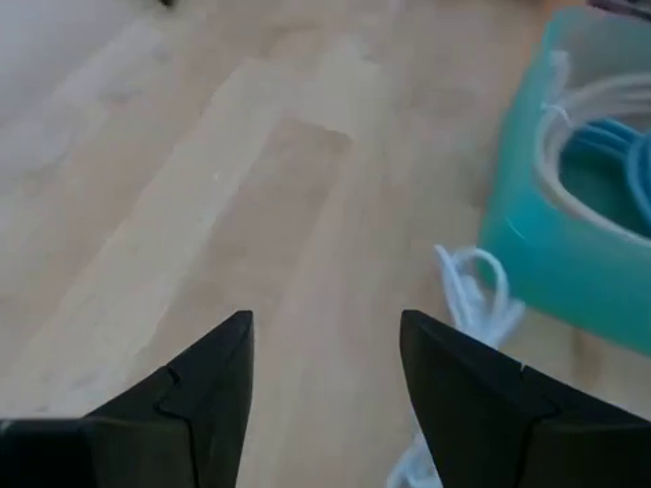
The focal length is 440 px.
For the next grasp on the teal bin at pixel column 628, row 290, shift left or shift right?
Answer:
right
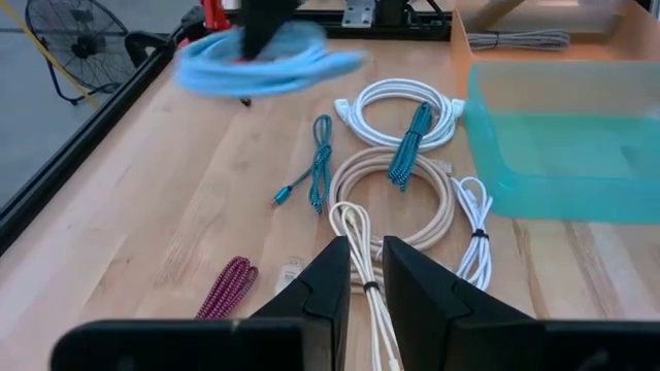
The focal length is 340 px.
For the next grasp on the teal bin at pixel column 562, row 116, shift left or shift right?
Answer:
right
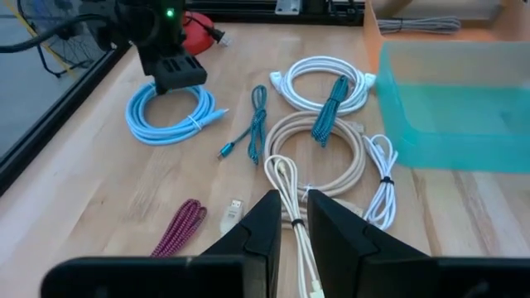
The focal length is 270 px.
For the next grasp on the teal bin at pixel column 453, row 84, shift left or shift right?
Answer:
right
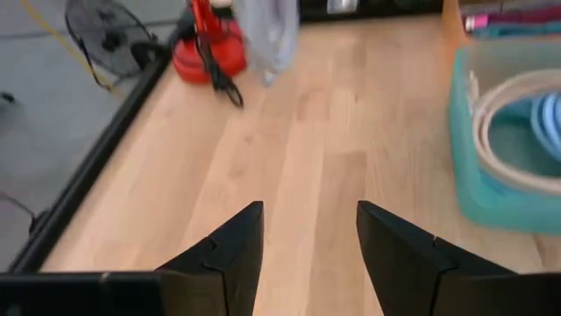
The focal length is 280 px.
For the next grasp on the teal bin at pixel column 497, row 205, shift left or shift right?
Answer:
right
